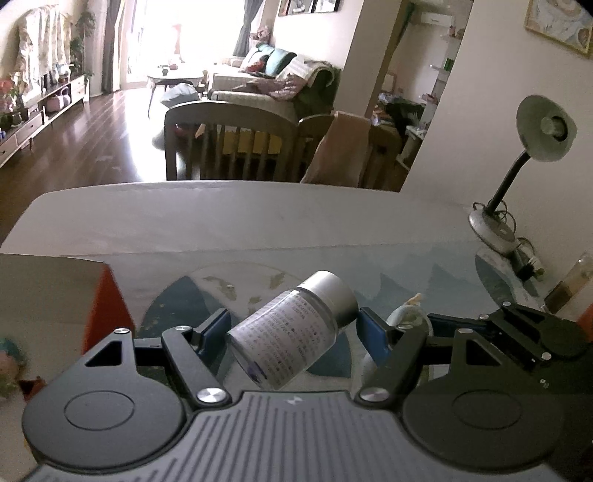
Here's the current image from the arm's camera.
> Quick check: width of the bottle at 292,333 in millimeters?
38 mm
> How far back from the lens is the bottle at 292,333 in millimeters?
124 mm
